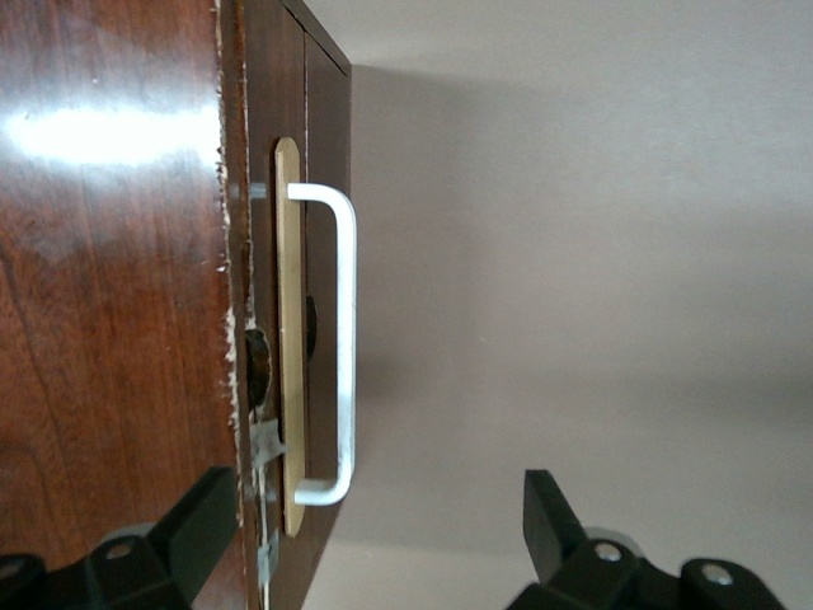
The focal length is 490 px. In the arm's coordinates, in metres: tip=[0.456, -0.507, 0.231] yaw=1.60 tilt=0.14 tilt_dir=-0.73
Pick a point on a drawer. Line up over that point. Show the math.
Drawer: pixel (291, 338)
Going straight down, the gripper lands at: (425, 332)
Gap right in the picture ≈ -0.056 m
Gap up in the picture ≈ 0.034 m
Picture right, in the arm's axes = (cos(yaw), sin(yaw)) = (cos(1.60), sin(1.60)) = (-0.029, 1.000)
Picture up, in the arm's axes = (-sin(yaw), cos(yaw)) = (-1.000, -0.029)
Move = gap right × picture right + gap up × picture up = -0.056 × (-0.029, 1.000) + 0.034 × (-1.000, -0.029) = (-0.032, -0.057) m
New position = tip + move = (0.456, -0.507) + (-0.032, -0.057) = (0.424, -0.564) m
Length of the move = √((-0.032)² + (-0.057)²) = 0.065 m
Lined up before the move (within 0.02 m)? 0.065 ≥ 0.02, so no
